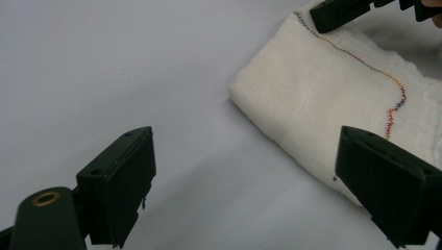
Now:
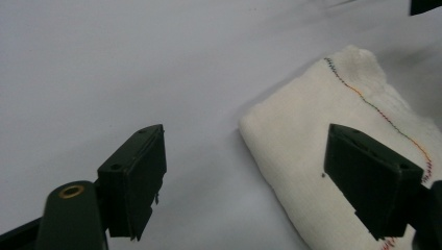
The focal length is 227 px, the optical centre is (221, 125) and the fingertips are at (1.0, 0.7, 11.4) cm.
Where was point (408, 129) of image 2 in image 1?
[379, 65]
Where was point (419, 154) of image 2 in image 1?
[393, 84]
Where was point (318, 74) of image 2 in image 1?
[290, 31]
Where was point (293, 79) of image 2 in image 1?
[268, 41]
